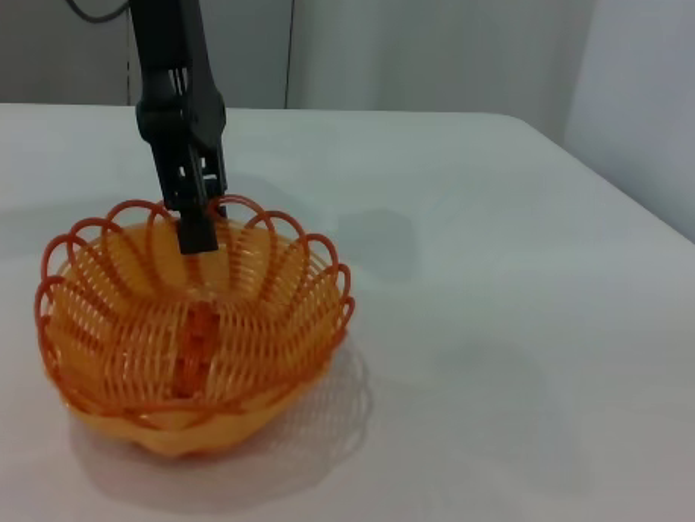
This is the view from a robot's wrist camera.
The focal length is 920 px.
depth check: the point at (437,14) vs the point at (204,229), which is farther
Answer:
point at (437,14)
is the point at (219,287) closer than 32cm to the camera
(Y/N)
Answer:
N
Please tell me the depth of the point at (405,245) as seen from the camera. Report lengths in cm. No need to be exact. Number only.
Answer:
62
Is it the point at (87,307) or the point at (612,235) that's farther from the camera?
Answer:
point at (612,235)
Is the point at (270,26) at less than 400cm from the camera? (Y/N)
Answer:
Y
